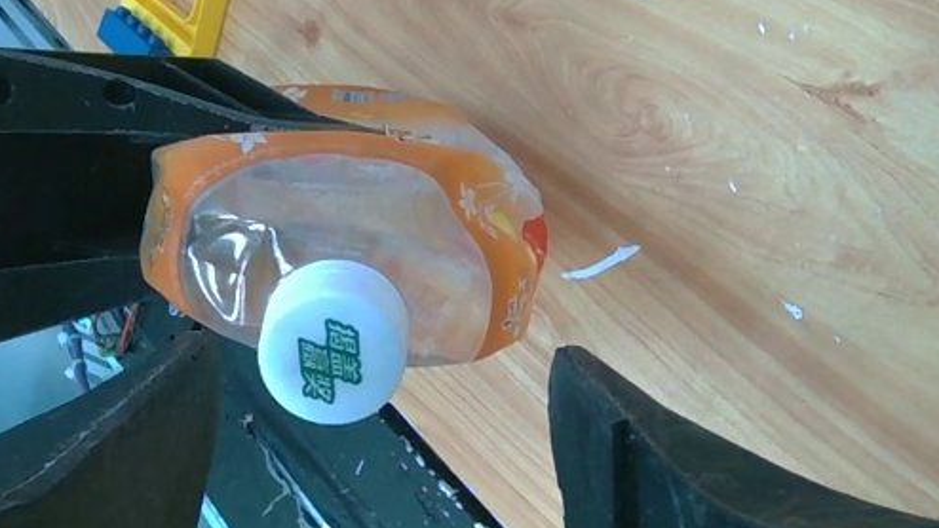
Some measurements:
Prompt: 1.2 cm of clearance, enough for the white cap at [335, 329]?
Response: no

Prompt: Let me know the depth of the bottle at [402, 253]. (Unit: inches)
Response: around 7.5 in

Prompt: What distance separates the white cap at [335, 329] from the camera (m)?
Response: around 0.156 m

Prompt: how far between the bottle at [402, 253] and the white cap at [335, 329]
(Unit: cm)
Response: around 4.0 cm

